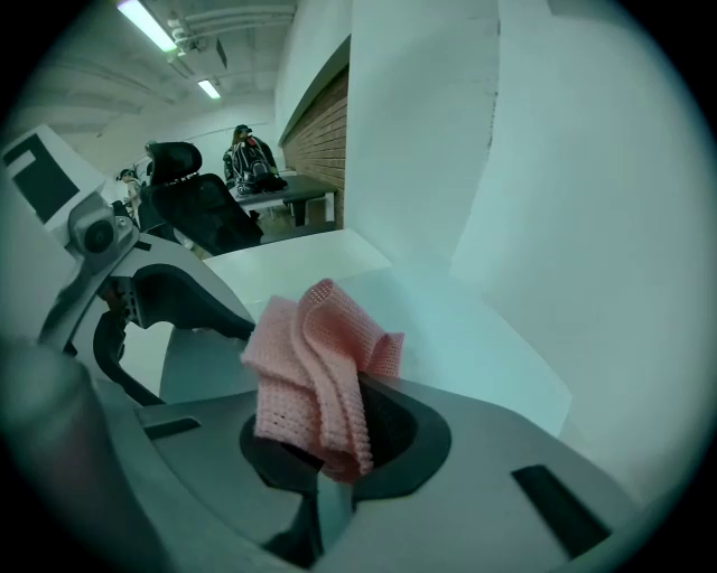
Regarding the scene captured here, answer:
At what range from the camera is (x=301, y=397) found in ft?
0.23

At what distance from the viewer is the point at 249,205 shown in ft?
2.75

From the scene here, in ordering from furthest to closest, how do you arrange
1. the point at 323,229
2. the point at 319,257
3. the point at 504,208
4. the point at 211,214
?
the point at 211,214, the point at 323,229, the point at 319,257, the point at 504,208

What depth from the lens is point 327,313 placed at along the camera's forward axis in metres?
0.10

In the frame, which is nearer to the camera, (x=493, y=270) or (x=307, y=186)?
(x=493, y=270)

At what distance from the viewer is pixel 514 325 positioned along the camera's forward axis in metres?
0.14

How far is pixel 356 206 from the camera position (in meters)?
0.42

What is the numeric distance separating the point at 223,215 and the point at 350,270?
89.3 centimetres

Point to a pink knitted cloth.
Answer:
(319, 381)

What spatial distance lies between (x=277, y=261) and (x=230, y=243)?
2.235 ft

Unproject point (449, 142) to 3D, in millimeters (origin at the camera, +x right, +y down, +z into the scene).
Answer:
(108, -170, 149)

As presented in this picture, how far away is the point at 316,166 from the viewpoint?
4.136ft

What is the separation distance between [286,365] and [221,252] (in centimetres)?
93.4

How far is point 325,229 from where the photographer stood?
484 mm

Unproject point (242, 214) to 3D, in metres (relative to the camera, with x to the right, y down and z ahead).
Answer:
(-0.629, -0.398, 0.778)

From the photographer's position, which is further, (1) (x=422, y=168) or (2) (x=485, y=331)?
(1) (x=422, y=168)

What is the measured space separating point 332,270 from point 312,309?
215 millimetres

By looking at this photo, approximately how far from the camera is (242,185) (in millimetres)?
901
